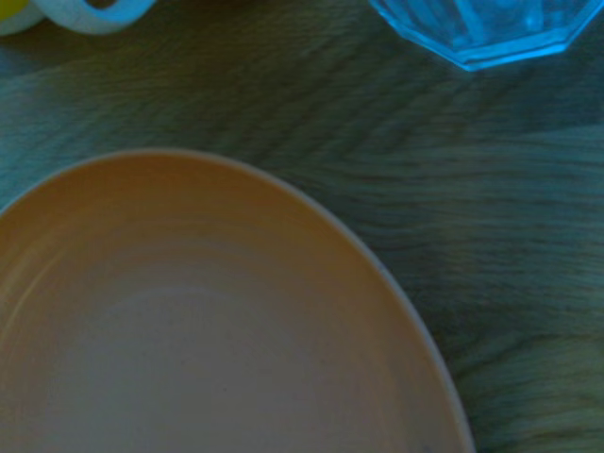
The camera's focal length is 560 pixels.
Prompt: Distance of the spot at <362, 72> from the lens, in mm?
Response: 164mm, roughly.

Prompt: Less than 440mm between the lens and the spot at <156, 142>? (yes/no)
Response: Yes

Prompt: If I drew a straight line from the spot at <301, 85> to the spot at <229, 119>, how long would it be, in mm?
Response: Best guess: 26mm.

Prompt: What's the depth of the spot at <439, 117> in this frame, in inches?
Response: Depth: 6.1in.

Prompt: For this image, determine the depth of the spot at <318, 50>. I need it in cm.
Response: Close to 17.1cm.

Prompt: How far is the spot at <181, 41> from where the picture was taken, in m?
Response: The spot at <181, 41> sits about 0.192m away.

